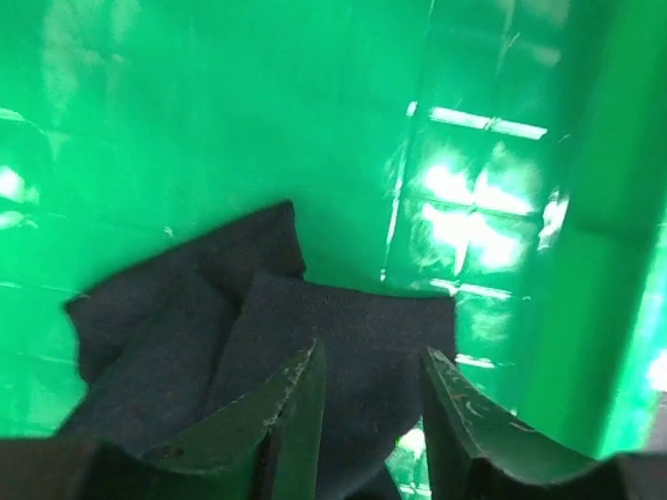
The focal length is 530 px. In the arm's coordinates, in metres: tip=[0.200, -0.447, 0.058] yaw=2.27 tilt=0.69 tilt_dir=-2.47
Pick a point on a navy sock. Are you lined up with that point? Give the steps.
Navy sock: at (340, 353)
Where the gripper would land if it went straight down: (373, 332)
Offset right in the image ≈ -0.011 m
Offset up in the image ≈ -0.007 m
Image right, in the arm's axes = (cos(yaw), sin(yaw)) = (cos(2.27), sin(2.27)) = (-0.644, 0.765)
Image up, in the arm's axes = (-sin(yaw), cos(yaw)) = (-0.765, -0.644)
Move = offset right * image right + offset up * image up = -0.011 * (-0.644, 0.765) + (-0.007) * (-0.765, -0.644) = (0.012, -0.004) m
New position = tip + move = (0.200, -0.447) + (0.012, -0.004) = (0.212, -0.451) m
Distance to move = sqrt(0.012^2 + (-0.004)^2) = 0.013 m
Lined up (within 0.02 m)? 0.013 < 0.02, so yes
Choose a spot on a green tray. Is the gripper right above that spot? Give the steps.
Green tray: at (151, 96)
Where the gripper would land if it went straight down: (373, 332)
Offset right in the image ≈ -0.075 m
Offset up in the image ≈ 0.077 m
Image right, in the arm's axes = (cos(yaw), sin(yaw)) = (cos(2.27), sin(2.27)) = (-0.644, 0.765)
Image up, in the arm's axes = (-sin(yaw), cos(yaw)) = (-0.765, -0.644)
Move = offset right * image right + offset up * image up = -0.075 * (-0.644, 0.765) + 0.077 * (-0.765, -0.644) = (-0.011, -0.107) m
New position = tip + move = (0.200, -0.447) + (-0.011, -0.107) = (0.189, -0.554) m
Distance to move = sqrt((-0.011)^2 + (-0.107)^2) = 0.108 m
Lined up (within 0.02 m)? 0.108 >= 0.02, so no
